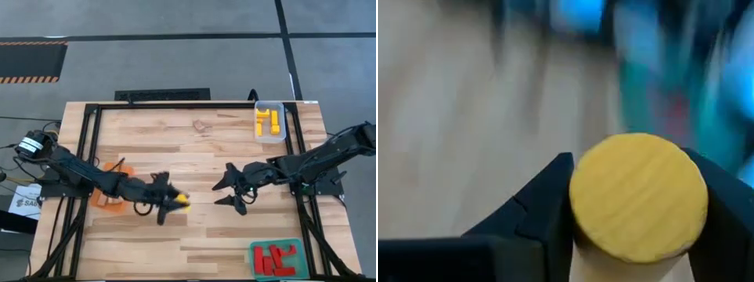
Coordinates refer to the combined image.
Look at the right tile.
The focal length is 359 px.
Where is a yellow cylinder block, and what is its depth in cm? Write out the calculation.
Position in the image: (638, 197)
Edge pixels: (577, 226), (708, 203)
Apparent size = sqrt((708 - 577)^2 + (226 - 203)^2) = 133 px
Actual size: about 2.9 cm
Distance = focal length * actual size / apparent size = 359 * 2.9 / 133 = 7.8 cm
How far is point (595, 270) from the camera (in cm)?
8.5
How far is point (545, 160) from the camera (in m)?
0.34
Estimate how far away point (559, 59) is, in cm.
48.9
